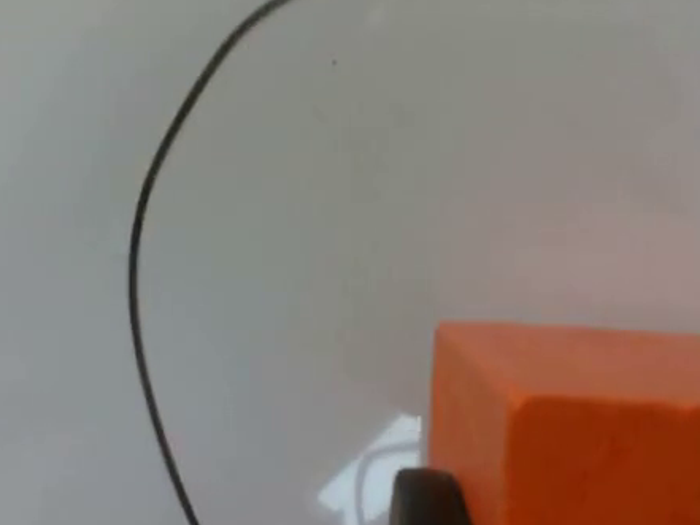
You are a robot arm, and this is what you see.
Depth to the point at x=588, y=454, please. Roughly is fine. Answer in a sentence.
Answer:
It's 93mm away.
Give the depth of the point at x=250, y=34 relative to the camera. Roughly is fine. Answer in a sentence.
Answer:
I'd say 143mm.
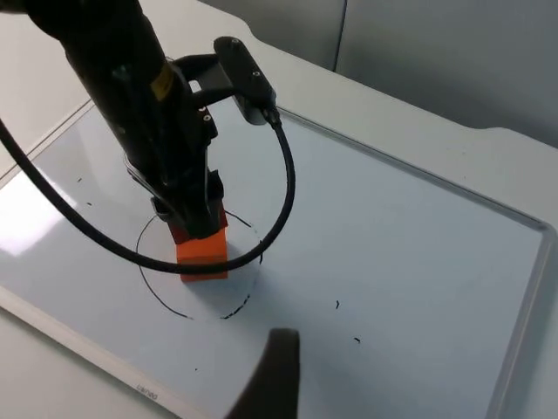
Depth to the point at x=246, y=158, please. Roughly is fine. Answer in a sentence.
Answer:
It's 653mm away.
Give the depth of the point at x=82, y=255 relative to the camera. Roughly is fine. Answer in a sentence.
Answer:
I'd say 564mm.
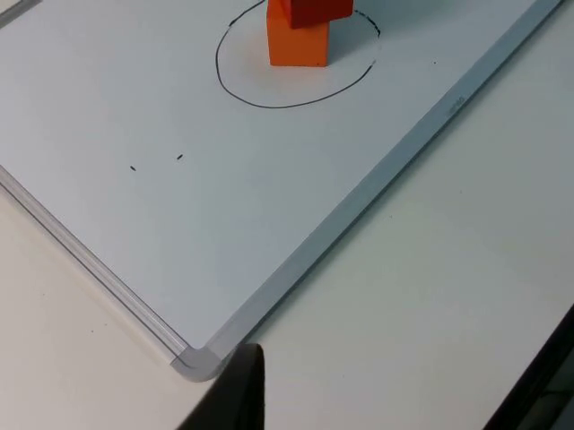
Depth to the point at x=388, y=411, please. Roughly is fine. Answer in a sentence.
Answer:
It's 353mm away.
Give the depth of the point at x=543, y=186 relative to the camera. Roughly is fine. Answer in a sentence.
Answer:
I'd say 421mm.
